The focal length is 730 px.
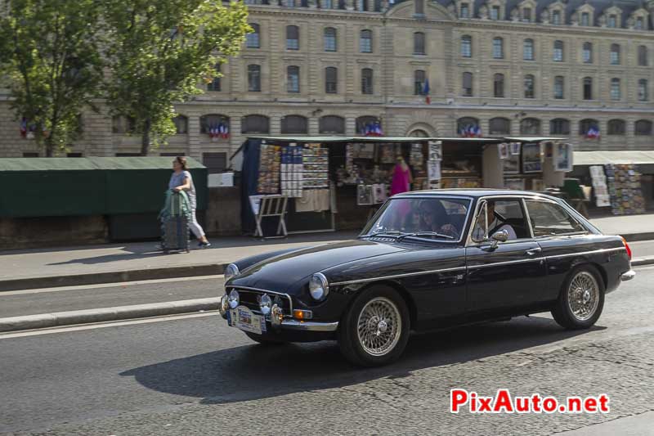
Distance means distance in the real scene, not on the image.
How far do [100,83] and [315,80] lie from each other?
20215 mm

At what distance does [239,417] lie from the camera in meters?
4.98

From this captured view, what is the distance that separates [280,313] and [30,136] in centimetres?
5446

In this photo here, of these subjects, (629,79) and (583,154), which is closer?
(583,154)

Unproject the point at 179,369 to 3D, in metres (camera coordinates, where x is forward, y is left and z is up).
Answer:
(6.34, 1.29, -1.32)

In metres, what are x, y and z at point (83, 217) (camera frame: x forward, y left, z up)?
(16.41, 5.49, 0.02)

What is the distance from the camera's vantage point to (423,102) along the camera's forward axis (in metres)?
66.8

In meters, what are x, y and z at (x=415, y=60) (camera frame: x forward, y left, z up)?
(66.69, -8.14, 14.40)

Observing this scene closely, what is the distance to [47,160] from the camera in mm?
16406

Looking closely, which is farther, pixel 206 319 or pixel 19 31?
pixel 19 31

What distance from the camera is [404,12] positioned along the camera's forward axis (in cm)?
6644

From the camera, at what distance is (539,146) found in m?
21.2

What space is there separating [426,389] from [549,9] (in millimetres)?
75261

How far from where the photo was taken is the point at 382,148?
768 inches

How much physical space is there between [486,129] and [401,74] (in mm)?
9895

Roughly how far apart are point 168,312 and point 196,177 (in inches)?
339

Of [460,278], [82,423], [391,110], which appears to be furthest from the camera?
[391,110]

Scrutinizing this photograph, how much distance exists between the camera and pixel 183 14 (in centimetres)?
4375

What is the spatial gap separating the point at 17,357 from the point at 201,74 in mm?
39257

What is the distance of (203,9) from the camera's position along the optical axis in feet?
146

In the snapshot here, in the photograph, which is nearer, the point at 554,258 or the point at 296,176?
the point at 554,258

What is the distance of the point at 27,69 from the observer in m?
42.4

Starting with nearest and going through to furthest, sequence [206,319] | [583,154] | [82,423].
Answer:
[82,423]
[206,319]
[583,154]
